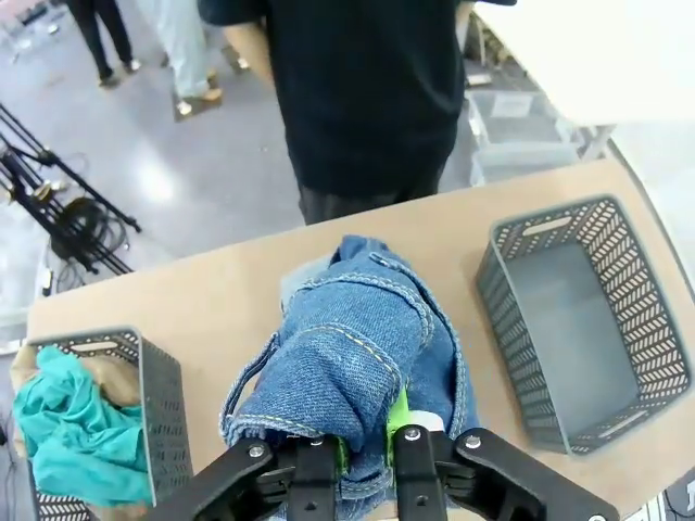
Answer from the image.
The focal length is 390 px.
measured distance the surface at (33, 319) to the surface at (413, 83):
0.78m
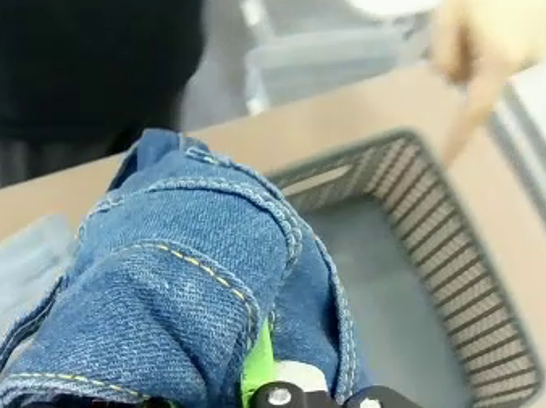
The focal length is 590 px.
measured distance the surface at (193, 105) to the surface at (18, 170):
0.99m
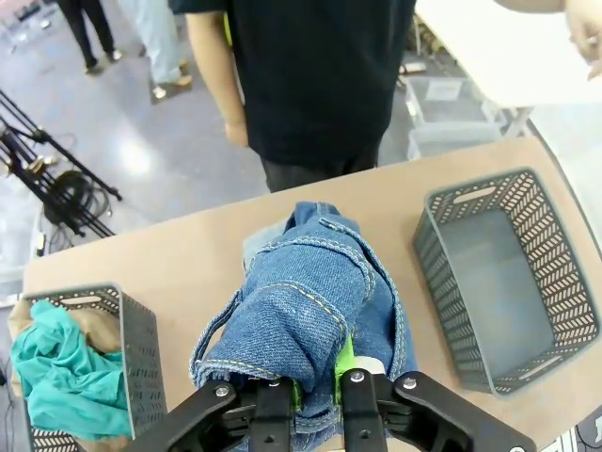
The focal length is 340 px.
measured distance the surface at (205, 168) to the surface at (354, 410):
1.75m
